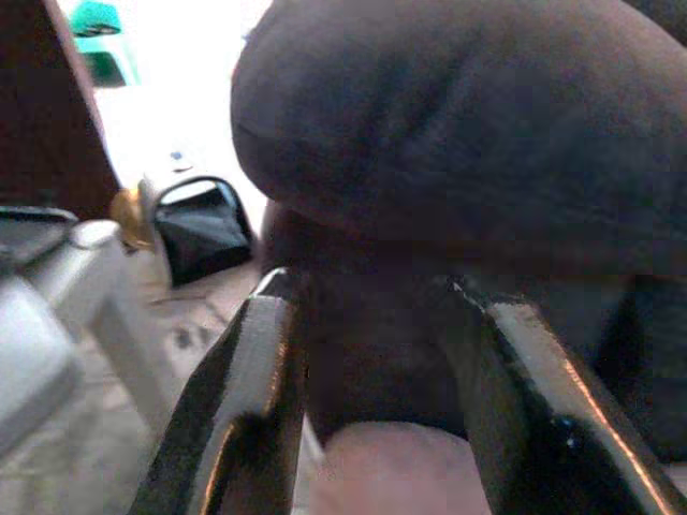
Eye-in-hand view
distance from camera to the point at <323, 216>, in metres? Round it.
0.19 m
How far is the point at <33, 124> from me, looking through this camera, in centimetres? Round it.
83 cm
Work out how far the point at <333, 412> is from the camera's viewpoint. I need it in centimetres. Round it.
32 cm
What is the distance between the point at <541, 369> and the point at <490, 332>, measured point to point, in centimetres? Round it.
1 cm
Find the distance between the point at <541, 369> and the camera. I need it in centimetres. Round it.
6 cm
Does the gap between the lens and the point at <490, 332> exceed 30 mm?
yes
